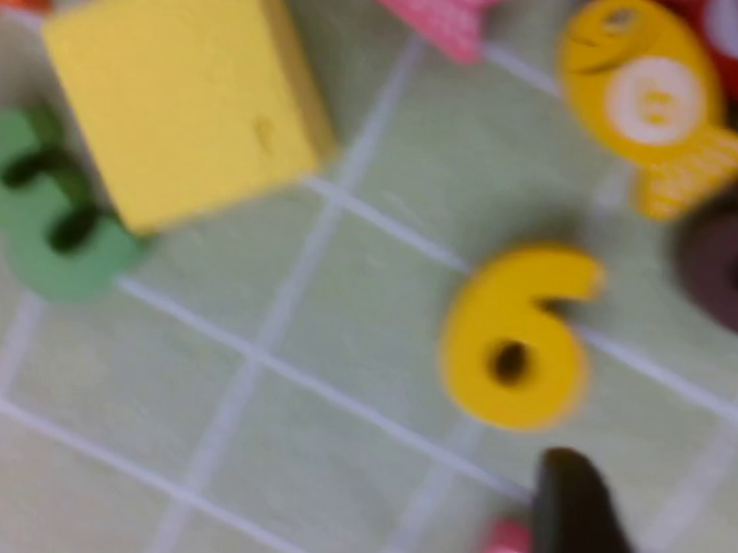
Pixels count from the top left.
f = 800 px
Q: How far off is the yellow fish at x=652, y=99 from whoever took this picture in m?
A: The yellow fish at x=652, y=99 sits 0.150 m from the camera.
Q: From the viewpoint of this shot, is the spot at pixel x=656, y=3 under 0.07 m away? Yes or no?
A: no
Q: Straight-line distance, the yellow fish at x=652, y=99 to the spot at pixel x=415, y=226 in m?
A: The estimated distance from the spot at pixel x=415, y=226 to the yellow fish at x=652, y=99 is 0.053 m.
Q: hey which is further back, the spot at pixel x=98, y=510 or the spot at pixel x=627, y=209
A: Seen from the camera, of the spot at pixel x=98, y=510 and the spot at pixel x=627, y=209 the further one is the spot at pixel x=98, y=510.
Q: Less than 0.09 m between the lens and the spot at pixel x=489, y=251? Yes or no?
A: no
